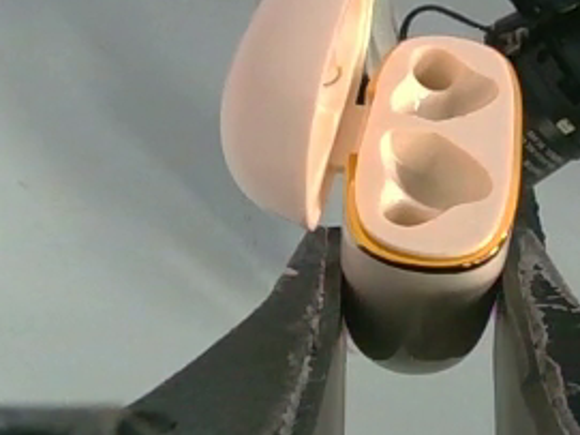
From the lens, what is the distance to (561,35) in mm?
342

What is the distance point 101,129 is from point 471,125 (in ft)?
1.47

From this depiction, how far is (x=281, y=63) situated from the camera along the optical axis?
0.12 m

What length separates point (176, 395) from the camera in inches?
3.55

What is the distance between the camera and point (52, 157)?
537 millimetres

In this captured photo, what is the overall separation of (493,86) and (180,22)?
508mm

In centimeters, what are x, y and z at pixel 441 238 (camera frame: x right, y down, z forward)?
(2.0, 0.3, 11.7)

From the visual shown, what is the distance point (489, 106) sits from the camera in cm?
13.1

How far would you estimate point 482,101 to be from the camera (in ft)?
0.45

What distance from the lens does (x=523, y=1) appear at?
0.33 m

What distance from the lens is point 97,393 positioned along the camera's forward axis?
46.3 centimetres

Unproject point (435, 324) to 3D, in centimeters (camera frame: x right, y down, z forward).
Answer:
(2.0, 1.4, 12.5)

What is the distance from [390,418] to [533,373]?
1.294ft

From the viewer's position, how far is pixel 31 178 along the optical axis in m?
0.53

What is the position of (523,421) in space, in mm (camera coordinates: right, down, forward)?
(24, 21, 93)
